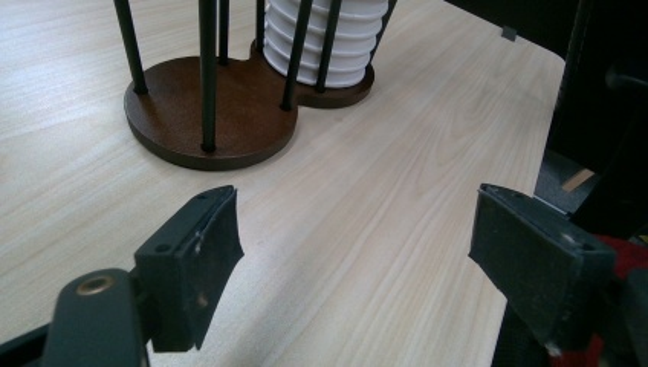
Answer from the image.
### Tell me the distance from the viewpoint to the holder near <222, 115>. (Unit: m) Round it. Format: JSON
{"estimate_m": 0.21}

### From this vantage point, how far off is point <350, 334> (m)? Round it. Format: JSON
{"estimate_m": 0.15}

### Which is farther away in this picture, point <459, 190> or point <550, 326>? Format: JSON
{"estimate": "point <459, 190>"}

